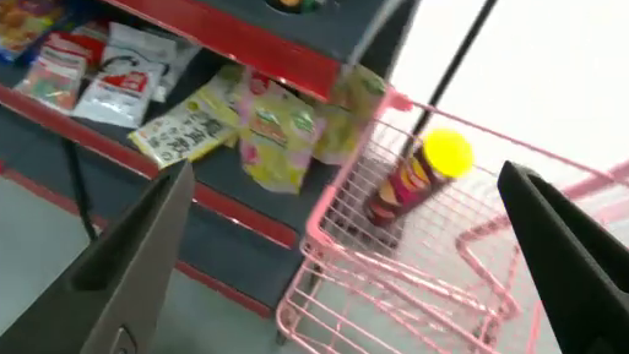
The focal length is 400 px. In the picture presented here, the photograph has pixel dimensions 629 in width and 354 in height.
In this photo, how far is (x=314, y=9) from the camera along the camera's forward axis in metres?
0.399

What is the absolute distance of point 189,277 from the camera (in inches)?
45.41

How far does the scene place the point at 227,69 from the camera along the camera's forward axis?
87.6 centimetres

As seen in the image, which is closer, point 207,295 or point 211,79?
point 211,79

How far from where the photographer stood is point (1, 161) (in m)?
1.133

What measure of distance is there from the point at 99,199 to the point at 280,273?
0.545 meters

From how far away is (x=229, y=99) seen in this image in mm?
833

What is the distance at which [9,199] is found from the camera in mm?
1173

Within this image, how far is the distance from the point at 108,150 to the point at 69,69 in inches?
7.17

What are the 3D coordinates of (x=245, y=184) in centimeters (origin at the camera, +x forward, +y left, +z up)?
(76.3, 13.1, -1.4)

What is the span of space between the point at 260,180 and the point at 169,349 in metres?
0.628

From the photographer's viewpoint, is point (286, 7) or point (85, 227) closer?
point (286, 7)

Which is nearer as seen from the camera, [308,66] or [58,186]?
[308,66]

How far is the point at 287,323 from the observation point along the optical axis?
3.449 ft

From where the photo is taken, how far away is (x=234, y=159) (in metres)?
0.788

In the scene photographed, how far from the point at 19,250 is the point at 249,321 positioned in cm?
67.9

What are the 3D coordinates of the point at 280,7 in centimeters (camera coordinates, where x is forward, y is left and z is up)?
(39.1, 3.3, 16.3)

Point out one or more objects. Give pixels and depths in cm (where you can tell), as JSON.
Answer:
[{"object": "can", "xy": [421, 178], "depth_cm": 51.0}, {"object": "cart", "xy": [314, 229]}]
